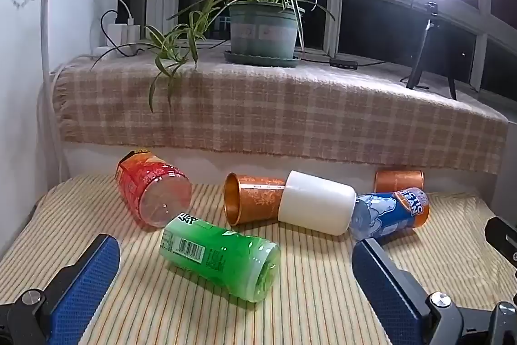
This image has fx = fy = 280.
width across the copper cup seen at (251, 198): 5.9 cm
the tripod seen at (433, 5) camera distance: 39.7 cm
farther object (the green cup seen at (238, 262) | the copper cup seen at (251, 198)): the copper cup
